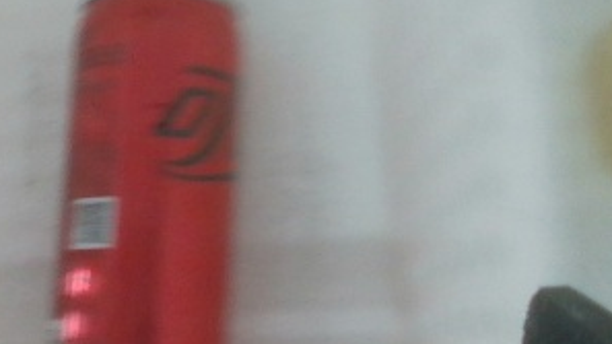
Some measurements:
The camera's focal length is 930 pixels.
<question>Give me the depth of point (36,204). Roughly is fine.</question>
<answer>32 centimeters</answer>
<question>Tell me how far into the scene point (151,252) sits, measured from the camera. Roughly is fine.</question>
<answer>25 centimeters</answer>
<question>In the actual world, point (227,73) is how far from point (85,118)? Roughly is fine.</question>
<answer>4 centimeters</answer>
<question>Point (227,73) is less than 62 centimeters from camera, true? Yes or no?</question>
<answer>Yes</answer>
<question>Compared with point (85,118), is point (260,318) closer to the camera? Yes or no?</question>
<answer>No</answer>
